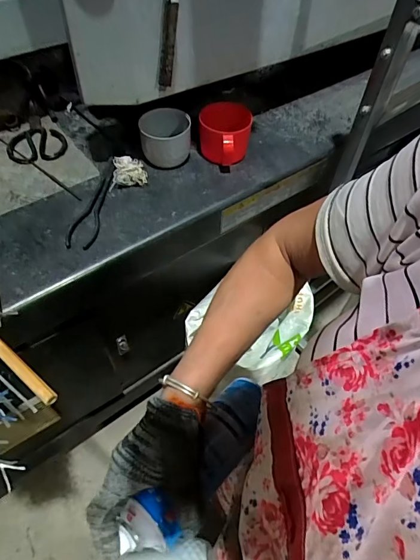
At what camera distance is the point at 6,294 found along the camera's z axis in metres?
0.610

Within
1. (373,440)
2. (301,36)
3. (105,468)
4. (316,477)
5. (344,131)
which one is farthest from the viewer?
(105,468)

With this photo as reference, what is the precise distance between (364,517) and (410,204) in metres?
0.176

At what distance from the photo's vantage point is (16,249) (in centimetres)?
66.8

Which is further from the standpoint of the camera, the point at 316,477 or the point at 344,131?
the point at 344,131

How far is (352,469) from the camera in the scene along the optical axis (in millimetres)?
204

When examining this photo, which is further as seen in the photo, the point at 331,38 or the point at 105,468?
the point at 105,468

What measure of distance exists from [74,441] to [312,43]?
4.291ft

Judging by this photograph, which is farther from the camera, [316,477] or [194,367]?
[194,367]

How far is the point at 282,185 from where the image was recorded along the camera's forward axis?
83.8 cm

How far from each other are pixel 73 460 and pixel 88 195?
932mm

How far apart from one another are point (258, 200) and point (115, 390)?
0.718 m

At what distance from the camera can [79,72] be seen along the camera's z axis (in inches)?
25.97

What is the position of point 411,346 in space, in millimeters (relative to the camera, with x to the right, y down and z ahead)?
(104, 34, 196)

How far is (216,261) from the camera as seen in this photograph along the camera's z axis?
1.055 meters

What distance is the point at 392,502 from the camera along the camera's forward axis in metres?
0.172

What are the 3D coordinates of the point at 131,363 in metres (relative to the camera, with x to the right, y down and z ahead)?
(-0.224, 0.238, 1.083)

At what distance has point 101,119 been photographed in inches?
36.98

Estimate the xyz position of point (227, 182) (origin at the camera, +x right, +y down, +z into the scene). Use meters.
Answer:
(0.035, -0.203, 0.789)

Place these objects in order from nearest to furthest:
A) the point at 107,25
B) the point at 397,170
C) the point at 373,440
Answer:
the point at 373,440 → the point at 397,170 → the point at 107,25

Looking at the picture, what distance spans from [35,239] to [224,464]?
516 millimetres

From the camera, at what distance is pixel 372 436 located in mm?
202

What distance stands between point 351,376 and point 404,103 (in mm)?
860
